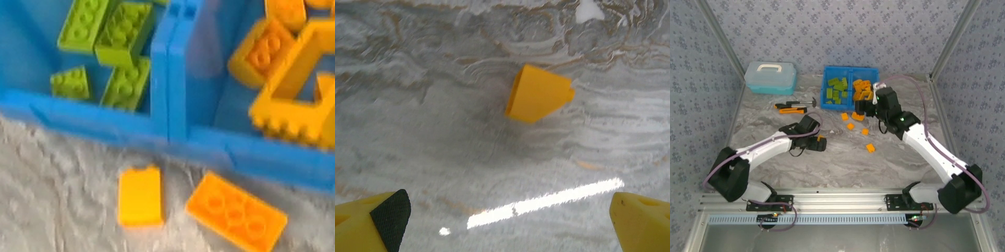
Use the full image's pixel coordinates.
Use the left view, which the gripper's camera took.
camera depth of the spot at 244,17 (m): 0.418
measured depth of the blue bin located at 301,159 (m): 0.298
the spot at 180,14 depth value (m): 0.299
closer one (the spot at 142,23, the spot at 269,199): spot at 269,199
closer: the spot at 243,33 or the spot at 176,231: spot at 176,231
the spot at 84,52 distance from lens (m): 0.404
